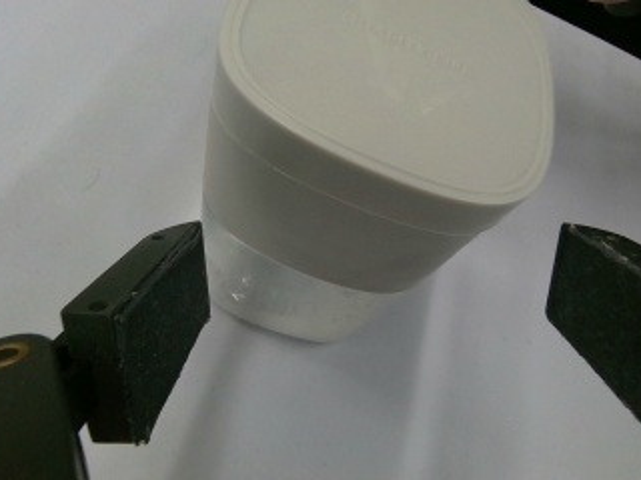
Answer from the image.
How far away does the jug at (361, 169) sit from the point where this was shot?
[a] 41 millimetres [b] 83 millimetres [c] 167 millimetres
b
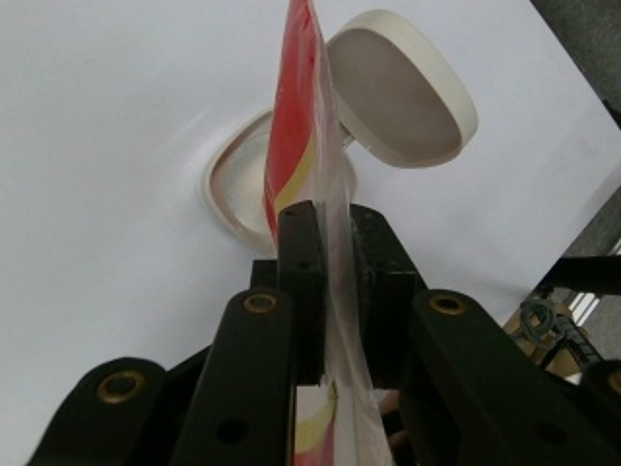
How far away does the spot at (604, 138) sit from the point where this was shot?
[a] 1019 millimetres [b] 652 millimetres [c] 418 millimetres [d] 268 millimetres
c
